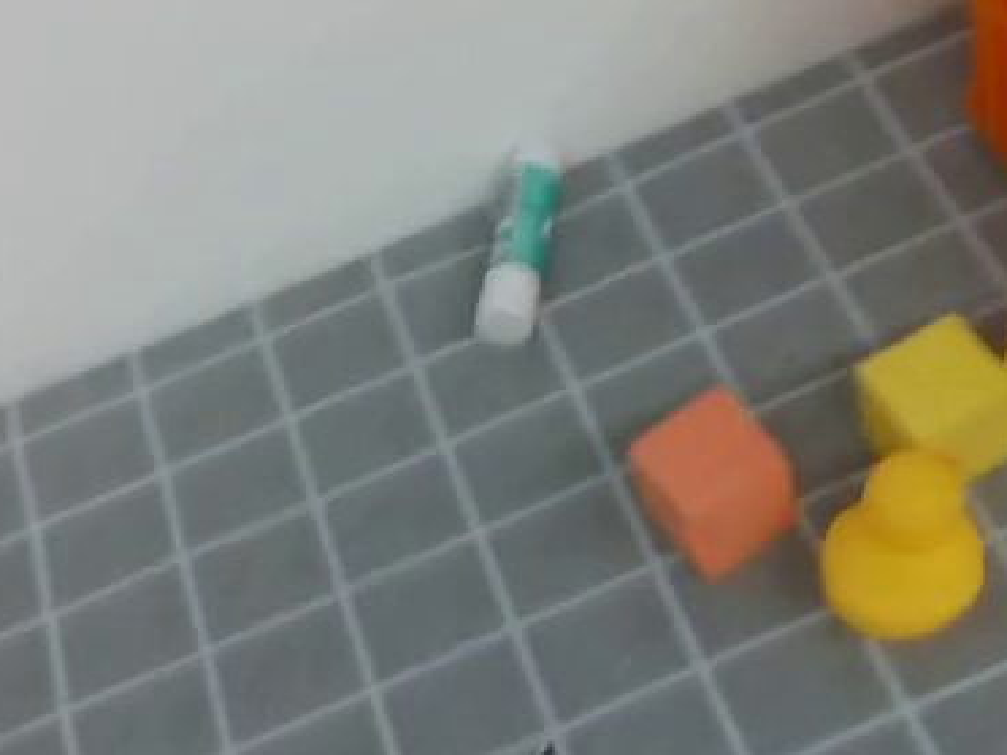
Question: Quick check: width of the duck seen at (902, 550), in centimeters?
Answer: Around 4.7 centimeters, I'd say.

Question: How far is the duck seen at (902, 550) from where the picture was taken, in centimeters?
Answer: The duck seen at (902, 550) sits about 47.6 centimeters away.

